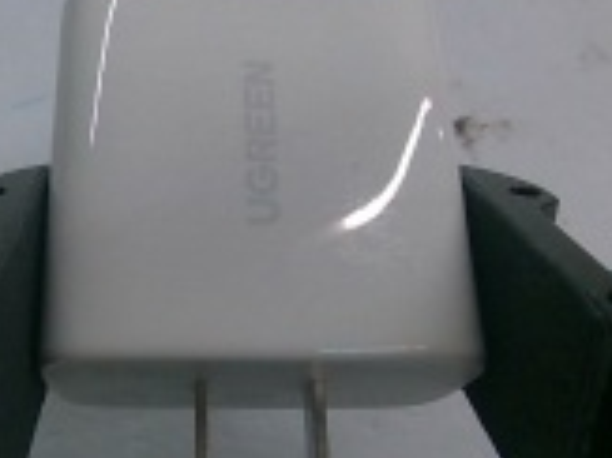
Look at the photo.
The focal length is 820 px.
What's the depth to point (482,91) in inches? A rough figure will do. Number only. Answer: 7
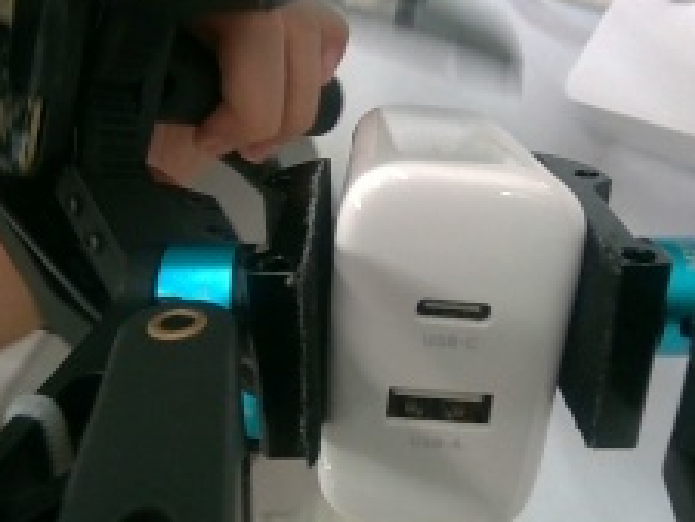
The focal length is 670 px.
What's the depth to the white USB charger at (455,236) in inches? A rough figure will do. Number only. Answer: 3
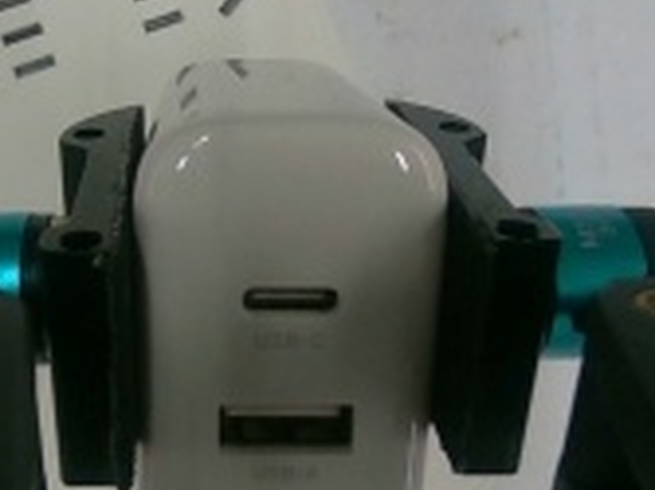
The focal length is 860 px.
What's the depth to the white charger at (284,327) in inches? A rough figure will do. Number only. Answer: 4
